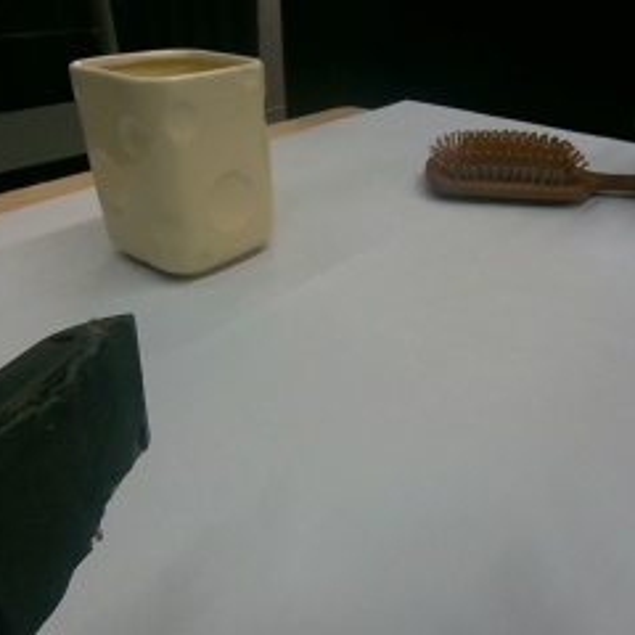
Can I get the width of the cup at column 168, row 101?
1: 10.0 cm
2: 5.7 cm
1: 10.0 cm
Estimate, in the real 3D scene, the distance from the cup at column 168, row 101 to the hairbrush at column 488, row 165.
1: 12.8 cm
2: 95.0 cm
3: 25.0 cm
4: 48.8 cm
3: 25.0 cm
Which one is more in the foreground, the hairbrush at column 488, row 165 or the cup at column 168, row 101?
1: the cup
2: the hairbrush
1: the cup
